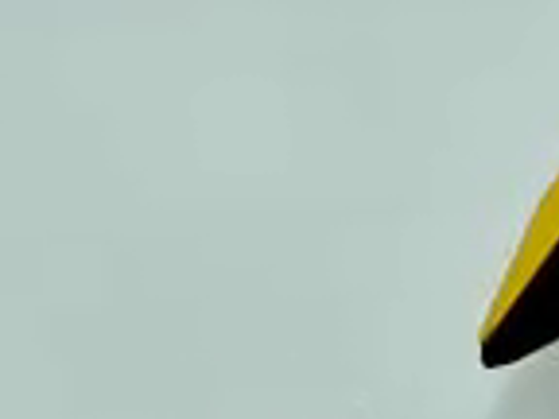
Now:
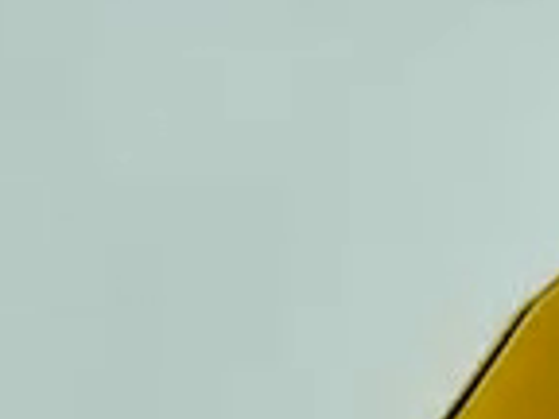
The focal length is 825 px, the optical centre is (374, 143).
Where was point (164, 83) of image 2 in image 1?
[172, 111]
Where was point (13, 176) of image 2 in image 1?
[29, 197]
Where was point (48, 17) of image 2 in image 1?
[62, 47]
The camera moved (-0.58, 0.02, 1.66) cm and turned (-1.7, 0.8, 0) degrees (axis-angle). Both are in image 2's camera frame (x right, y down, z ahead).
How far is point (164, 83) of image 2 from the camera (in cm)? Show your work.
Match in image 1: (172, 111)
Lens distortion: small
Without the rotation = (172, 111) rotated by (1.7, -0.8, 0) degrees = (159, 86)
Shift in x = 159 - 164 = -5 px, too small to triangulate
Estimated depth: about 27.1 cm
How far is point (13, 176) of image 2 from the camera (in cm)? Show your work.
Match in image 1: (29, 197)
Lens distortion: too large to triangulate
Estimated depth: about 23.2 cm
